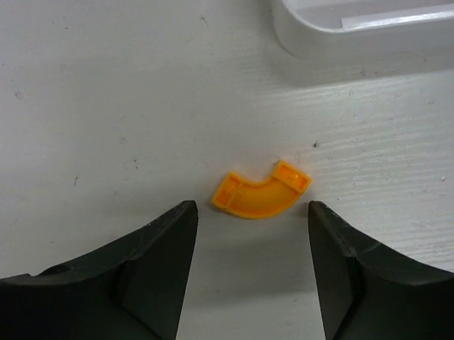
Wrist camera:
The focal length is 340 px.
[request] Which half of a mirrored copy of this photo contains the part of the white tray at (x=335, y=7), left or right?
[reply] left
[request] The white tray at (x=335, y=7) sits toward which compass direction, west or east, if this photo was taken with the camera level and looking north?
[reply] east
